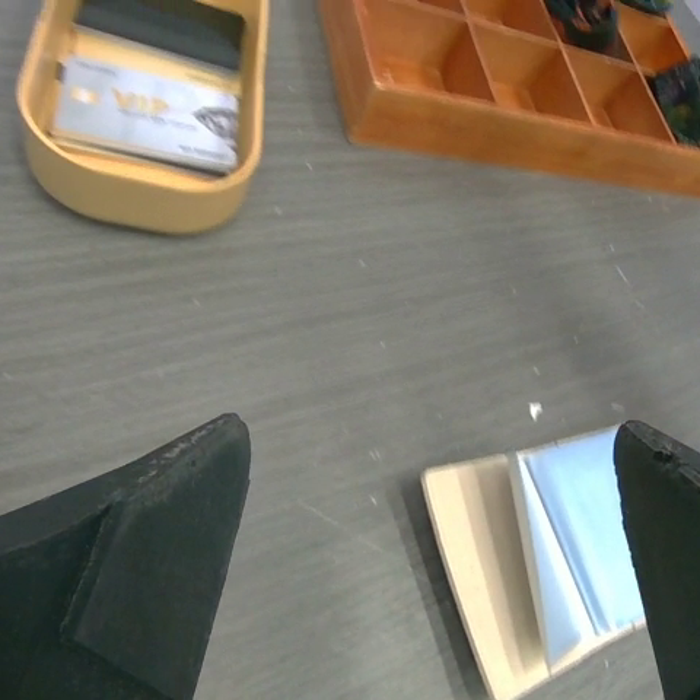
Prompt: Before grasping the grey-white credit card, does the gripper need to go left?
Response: yes

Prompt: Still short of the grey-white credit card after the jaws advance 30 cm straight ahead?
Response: no

